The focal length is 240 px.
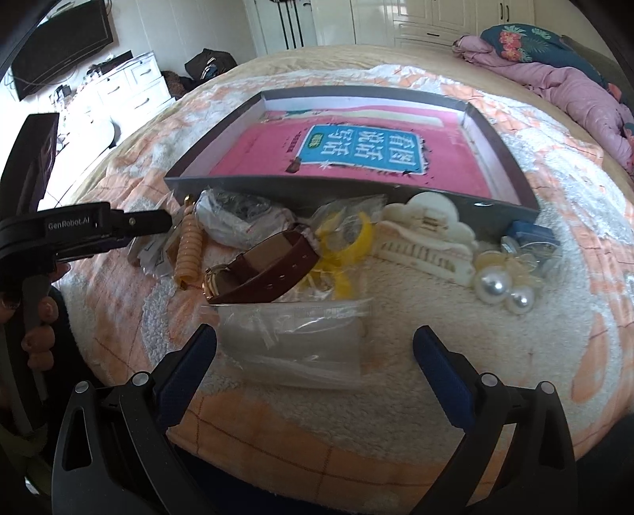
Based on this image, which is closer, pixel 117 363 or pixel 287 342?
pixel 287 342

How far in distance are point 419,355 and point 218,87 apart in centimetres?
75.6

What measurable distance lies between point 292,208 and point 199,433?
16.0cm

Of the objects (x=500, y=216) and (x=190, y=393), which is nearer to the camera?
(x=190, y=393)

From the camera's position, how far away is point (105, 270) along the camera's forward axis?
0.576 ft

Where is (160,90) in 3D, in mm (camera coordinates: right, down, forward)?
(-1004, -1110, 1048)

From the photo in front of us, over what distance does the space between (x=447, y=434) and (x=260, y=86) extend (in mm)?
651

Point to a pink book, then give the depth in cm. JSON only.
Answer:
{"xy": [357, 159], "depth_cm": 20.9}

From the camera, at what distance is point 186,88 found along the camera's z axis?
3.853 feet

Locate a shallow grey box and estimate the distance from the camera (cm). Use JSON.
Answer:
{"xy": [317, 192], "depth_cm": 15.3}

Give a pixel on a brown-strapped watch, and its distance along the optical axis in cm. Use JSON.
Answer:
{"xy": [270, 269], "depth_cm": 10.6}

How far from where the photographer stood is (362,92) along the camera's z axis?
0.887 ft

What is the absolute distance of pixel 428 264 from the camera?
0.131 meters

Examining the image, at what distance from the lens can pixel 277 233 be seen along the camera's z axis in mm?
145

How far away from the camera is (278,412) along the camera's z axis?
0.341ft

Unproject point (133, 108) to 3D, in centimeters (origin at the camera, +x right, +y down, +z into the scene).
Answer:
(-107.5, -90.2, 91.9)

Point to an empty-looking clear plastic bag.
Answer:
(301, 345)

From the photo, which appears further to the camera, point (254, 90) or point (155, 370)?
point (254, 90)

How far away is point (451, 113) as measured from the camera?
0.817 ft

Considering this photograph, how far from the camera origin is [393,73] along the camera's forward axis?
39.8cm

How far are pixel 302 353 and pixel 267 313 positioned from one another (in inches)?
0.87

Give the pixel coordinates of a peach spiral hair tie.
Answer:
(188, 254)
